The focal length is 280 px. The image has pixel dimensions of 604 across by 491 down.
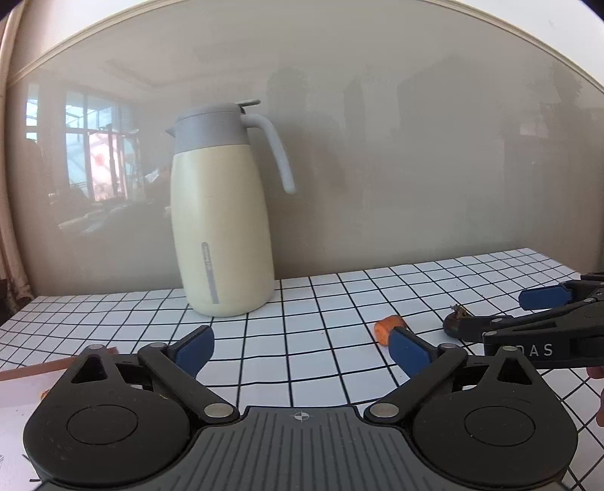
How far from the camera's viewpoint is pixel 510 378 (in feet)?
0.235

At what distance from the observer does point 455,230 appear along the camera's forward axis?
503 millimetres

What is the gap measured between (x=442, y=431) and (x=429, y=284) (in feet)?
1.279

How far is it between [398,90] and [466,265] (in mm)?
340

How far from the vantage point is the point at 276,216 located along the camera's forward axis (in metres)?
0.466

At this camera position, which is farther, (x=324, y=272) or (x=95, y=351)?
(x=324, y=272)

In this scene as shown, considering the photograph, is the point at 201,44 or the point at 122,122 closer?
the point at 201,44

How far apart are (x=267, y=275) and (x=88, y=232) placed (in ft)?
1.262

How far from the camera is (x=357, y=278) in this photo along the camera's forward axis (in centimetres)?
45.0

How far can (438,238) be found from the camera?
505 mm

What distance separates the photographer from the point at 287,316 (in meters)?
0.357

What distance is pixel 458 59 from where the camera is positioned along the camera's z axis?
1.290 ft

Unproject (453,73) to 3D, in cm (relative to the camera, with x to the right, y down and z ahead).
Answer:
(29.9, -37.0, 40.4)

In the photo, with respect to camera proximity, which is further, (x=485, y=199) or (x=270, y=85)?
(x=485, y=199)

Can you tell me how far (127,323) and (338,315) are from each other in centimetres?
30.0

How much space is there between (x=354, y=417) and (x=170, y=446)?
0.042m

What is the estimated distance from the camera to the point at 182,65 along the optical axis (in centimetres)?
36.7

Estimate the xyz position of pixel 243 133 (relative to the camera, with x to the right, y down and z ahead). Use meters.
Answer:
(-0.074, -0.160, 0.324)

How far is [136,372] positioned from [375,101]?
0.496 meters

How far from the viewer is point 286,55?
1.251 ft

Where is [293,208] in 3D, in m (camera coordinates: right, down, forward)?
(-0.014, -0.087, 0.465)

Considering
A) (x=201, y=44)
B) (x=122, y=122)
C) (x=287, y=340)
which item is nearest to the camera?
(x=287, y=340)

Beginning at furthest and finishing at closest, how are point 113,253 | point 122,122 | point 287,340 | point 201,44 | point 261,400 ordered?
1. point 113,253
2. point 122,122
3. point 201,44
4. point 287,340
5. point 261,400
